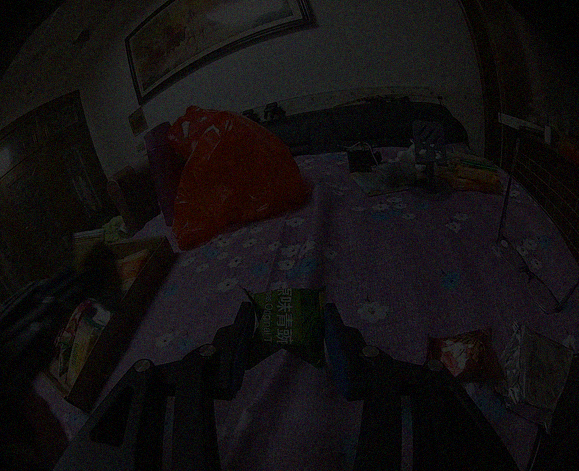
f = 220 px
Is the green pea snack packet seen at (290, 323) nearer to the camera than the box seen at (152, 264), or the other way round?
The green pea snack packet.
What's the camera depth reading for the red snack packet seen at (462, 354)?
Around 10.1 cm.
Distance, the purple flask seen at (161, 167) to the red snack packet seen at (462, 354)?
Around 53.3 cm.
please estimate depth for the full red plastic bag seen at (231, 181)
Around 32.8 cm.
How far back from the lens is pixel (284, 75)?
Around 127.2 cm.
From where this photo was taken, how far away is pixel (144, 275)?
Around 27.4 cm.
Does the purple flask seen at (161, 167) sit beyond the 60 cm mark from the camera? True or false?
False.
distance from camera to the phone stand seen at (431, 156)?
Around 28.9 cm.
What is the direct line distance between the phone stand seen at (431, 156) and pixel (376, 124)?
Around 112.7 cm.
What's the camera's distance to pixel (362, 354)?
Around 7.7 cm.
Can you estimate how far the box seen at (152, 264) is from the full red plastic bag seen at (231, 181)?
Around 17.8 cm.
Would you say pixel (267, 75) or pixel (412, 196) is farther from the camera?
Pixel (267, 75).
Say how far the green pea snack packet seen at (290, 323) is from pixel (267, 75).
Around 181.5 cm.
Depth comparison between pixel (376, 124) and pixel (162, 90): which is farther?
Pixel (162, 90).
